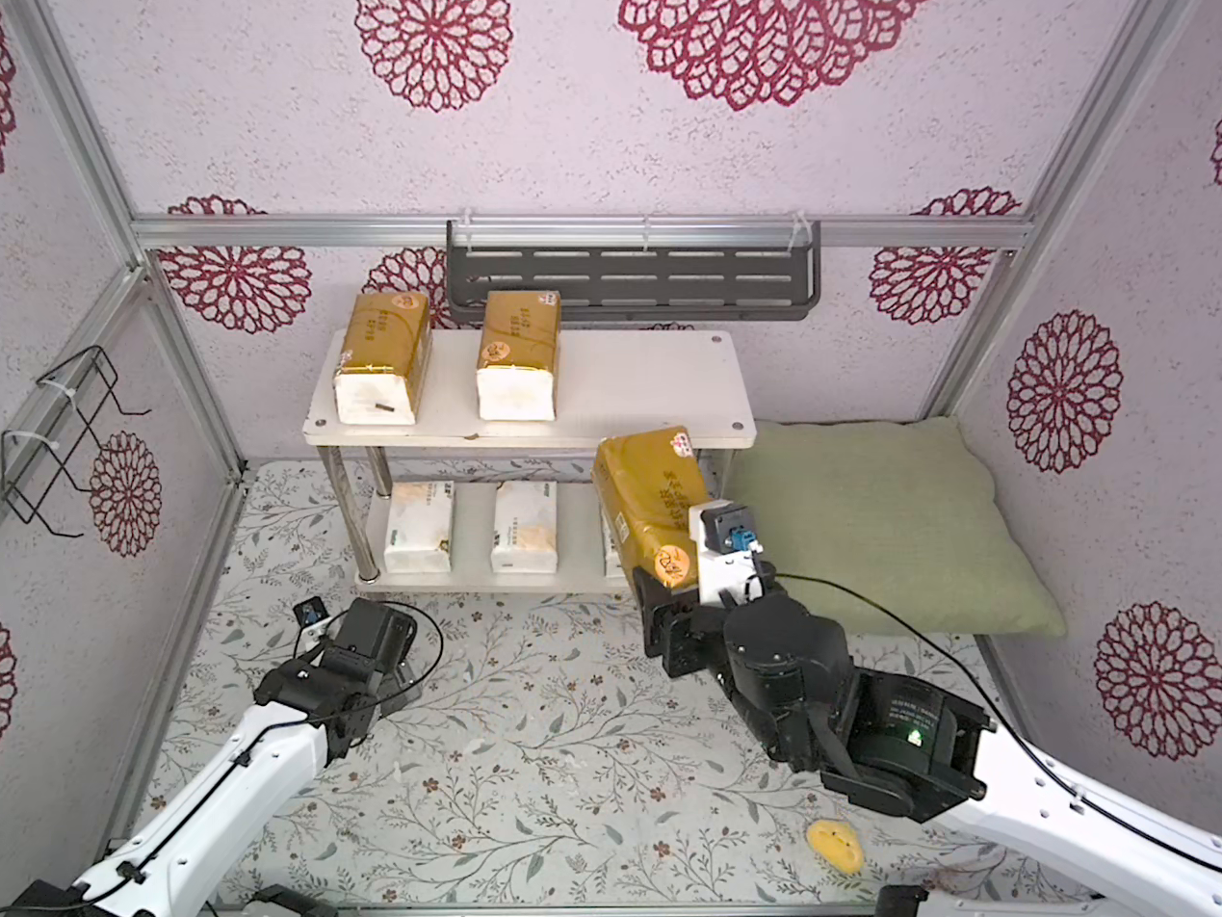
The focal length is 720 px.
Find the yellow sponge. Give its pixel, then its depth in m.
(842, 847), 0.817 m
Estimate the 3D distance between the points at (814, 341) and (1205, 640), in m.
0.616
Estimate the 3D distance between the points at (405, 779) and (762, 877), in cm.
43.7
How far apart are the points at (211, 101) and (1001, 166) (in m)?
0.982
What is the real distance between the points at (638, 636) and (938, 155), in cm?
73.2
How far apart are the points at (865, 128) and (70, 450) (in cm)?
101.3
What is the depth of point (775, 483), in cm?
108.0
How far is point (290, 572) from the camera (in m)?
1.097
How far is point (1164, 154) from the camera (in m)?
0.782
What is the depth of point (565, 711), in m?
0.950
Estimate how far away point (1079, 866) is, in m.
0.424
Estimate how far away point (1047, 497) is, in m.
0.968
